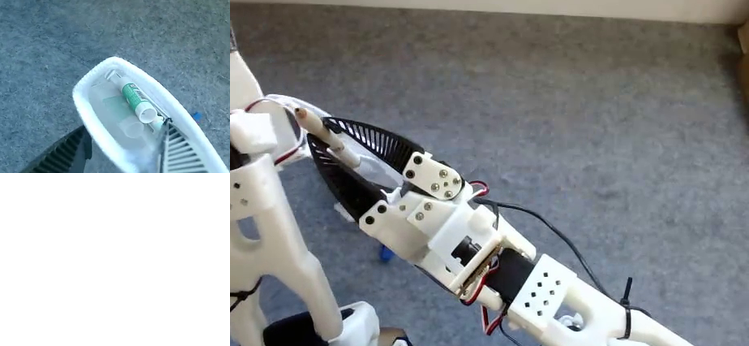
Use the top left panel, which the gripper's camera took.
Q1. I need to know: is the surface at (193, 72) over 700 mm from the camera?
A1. No.

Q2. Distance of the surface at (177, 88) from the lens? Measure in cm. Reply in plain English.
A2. Relative to the camera, the surface at (177, 88) sits at a depth of 31.8 cm.

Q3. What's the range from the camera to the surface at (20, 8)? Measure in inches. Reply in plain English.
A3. The estimated depth of the surface at (20, 8) from the camera is 12.8 in.

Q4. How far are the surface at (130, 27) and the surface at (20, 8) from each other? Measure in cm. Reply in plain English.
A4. The 3D distance between the surface at (130, 27) and the surface at (20, 8) comes to 16.2 cm.

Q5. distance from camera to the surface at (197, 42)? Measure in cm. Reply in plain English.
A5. The surface at (197, 42) lies at roughly 33.0 cm from the camera.

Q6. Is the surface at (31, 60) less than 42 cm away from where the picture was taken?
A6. Yes.

